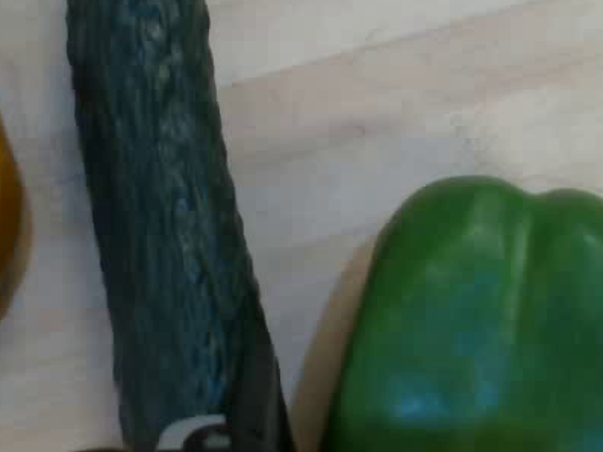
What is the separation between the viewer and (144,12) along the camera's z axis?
8.66 inches

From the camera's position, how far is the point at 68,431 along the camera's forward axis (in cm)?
23.4

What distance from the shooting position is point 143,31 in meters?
0.219

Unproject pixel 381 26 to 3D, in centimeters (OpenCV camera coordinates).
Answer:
(2.2, -5.6, 25.6)

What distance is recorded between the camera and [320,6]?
0.257 meters

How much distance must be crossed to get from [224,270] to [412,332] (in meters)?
0.049

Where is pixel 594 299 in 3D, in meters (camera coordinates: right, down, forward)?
(0.059, 0.015, 0.184)

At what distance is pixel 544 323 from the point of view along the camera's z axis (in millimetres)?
184

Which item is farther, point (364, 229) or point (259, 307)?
point (364, 229)

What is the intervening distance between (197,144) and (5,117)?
0.066 metres

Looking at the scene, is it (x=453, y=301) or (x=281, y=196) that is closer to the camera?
(x=453, y=301)

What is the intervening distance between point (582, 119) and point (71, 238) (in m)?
0.141

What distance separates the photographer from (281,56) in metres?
0.254

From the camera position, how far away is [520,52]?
25.4 centimetres

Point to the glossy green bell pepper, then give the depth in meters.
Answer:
(502, 334), 0.184 meters

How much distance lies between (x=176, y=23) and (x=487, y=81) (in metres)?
0.087

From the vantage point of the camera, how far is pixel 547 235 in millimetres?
190

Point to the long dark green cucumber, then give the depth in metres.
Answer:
(144, 152), 0.213 metres

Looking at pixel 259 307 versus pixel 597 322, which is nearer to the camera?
pixel 597 322
